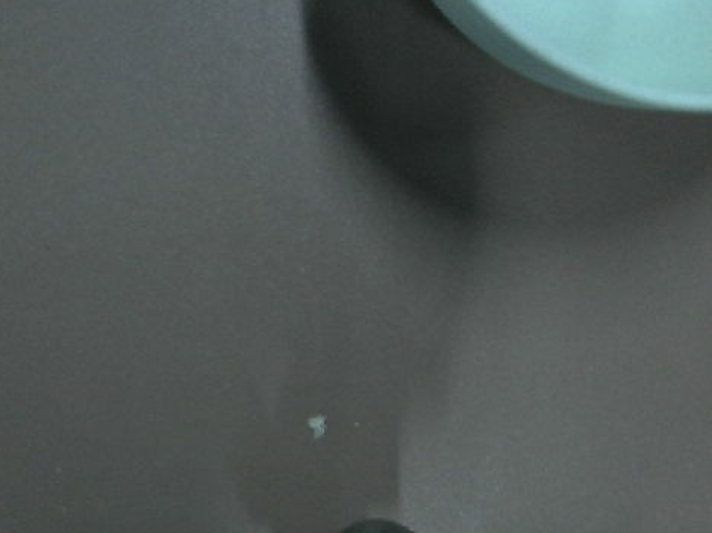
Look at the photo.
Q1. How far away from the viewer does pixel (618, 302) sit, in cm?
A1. 19.6 cm

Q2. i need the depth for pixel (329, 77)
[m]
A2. 0.180 m

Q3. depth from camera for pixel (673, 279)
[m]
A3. 0.198 m

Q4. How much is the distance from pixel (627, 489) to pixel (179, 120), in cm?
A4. 15.7 cm

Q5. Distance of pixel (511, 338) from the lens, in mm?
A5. 191 mm

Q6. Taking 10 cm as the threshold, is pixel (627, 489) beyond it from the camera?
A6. Yes

